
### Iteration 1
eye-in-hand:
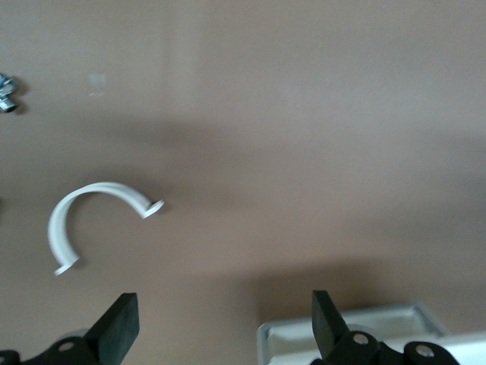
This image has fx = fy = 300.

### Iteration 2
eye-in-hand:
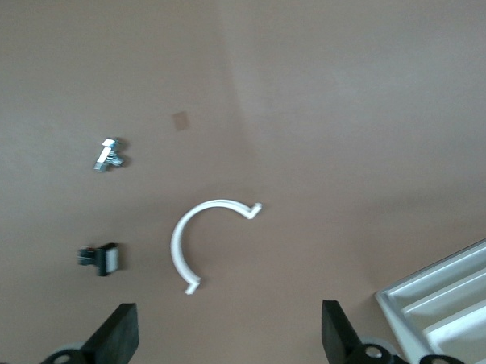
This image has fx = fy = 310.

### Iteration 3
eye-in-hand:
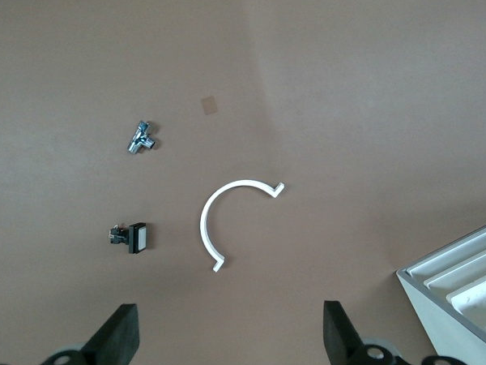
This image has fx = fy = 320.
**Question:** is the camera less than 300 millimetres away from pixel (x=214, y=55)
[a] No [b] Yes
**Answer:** [a] No

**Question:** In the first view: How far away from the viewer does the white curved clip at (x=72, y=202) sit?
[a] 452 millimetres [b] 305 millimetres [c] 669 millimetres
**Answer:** [a] 452 millimetres

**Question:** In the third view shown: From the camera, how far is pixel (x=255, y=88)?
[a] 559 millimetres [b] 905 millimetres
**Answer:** [a] 559 millimetres

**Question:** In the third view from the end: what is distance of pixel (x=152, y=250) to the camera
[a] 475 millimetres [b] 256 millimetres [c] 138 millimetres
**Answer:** [a] 475 millimetres

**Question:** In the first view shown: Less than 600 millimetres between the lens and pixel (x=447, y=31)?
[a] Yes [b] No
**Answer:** [a] Yes

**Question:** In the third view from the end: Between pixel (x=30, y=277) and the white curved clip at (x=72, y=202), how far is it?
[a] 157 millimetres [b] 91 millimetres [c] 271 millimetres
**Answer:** [a] 157 millimetres

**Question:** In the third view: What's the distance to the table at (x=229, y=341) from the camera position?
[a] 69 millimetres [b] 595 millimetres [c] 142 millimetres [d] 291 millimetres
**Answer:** [b] 595 millimetres

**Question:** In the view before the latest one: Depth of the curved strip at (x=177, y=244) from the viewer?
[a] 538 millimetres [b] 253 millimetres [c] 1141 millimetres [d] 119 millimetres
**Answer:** [a] 538 millimetres

